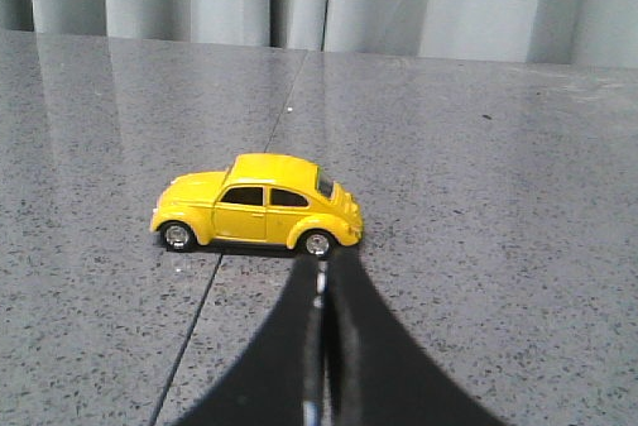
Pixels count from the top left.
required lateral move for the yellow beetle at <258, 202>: Left.
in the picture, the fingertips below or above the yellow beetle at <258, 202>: Below.
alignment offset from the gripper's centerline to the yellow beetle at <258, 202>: Left: 3.4 cm and down: 6.8 cm.
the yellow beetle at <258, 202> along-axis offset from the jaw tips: 17.1 cm.
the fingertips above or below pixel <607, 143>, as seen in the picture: Below.
